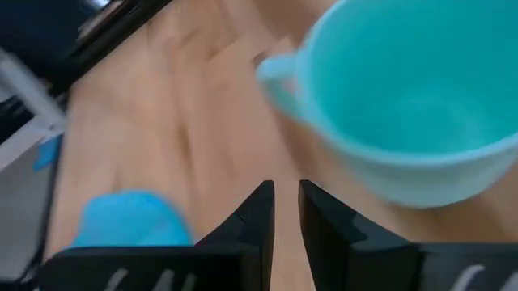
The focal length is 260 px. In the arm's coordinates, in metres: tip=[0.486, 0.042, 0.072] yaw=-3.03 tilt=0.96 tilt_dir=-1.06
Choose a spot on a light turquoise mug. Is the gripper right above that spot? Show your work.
Light turquoise mug: at (403, 104)
Spot straight below the gripper: (338, 225)
Error right in the picture ≈ 0.054 m
Error up in the picture ≈ 0.069 m
Picture right, in the arm's axes = (cos(yaw), sin(yaw)) = (cos(-3.03), sin(-3.03)) = (-0.994, -0.111)
Picture up, in the arm's axes = (-sin(yaw), cos(yaw)) = (0.111, -0.994)
Move = error right · picture right + error up · picture up = 0.054 · (-0.994, -0.111) + 0.069 · (0.111, -0.994) = (-0.046, -0.075) m
Target = tip + move = (0.486, 0.042) + (-0.046, -0.075) = (0.440, -0.033) m
Distance to move = √((-0.046)² + (-0.075)²) = 0.088 m
Lined up (within 0.02 m)? 0.088 ≥ 0.02, so no
